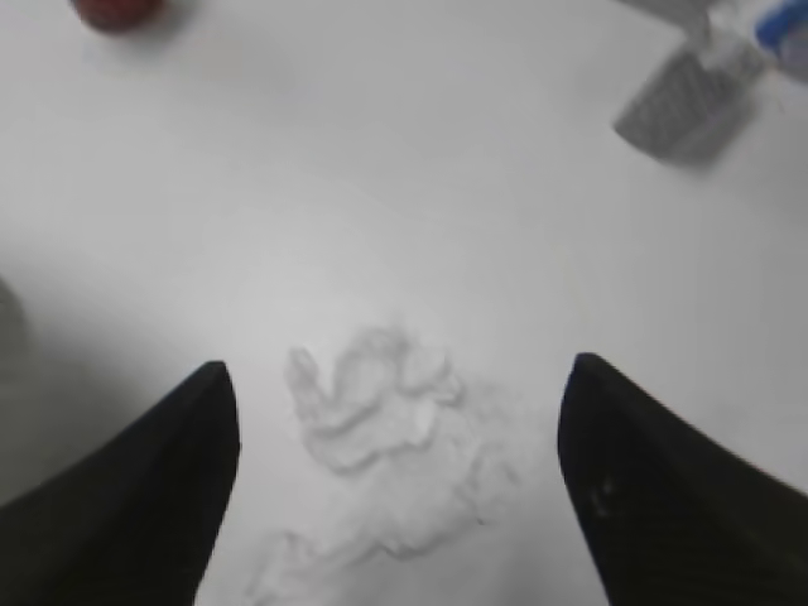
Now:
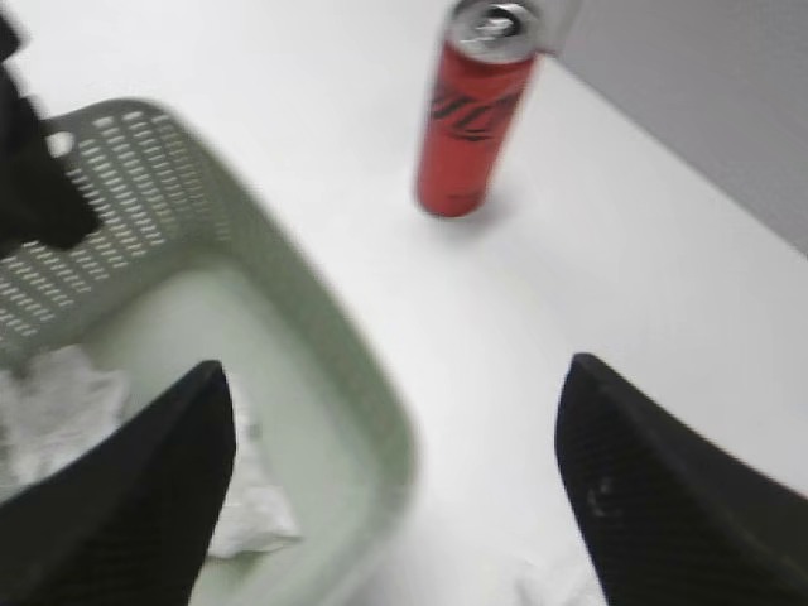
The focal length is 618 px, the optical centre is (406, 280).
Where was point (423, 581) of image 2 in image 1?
hidden
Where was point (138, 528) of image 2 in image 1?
on the gripper
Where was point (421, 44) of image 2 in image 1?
out of view
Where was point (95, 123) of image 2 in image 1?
out of view
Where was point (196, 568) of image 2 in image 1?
on the gripper
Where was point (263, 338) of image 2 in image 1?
out of view
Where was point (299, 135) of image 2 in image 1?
out of view
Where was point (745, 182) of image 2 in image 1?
out of view
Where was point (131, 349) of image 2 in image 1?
out of view
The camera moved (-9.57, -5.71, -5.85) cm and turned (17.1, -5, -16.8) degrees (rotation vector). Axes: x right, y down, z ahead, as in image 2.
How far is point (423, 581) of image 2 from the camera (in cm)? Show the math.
Match in image 1: hidden, so can't triangulate
Depth ≈ 32.4 cm
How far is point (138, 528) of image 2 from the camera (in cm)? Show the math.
Match in image 1: it moves with the camera, so can't triangulate
Depth ≈ 8.0 cm
